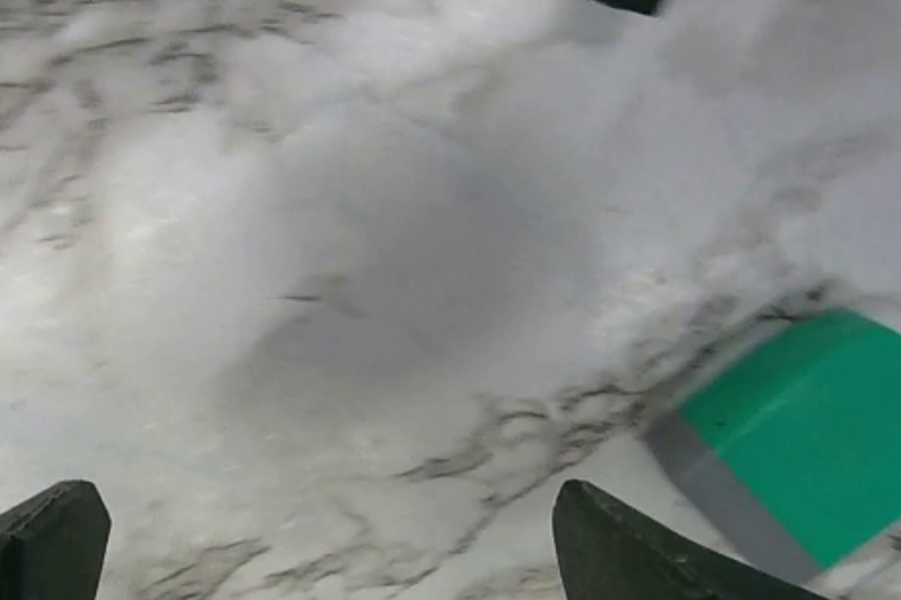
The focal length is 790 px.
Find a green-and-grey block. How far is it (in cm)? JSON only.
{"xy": [821, 438], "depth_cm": 15.7}
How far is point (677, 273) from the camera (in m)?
0.169
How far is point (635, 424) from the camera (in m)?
0.181
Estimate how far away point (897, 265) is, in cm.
16.5
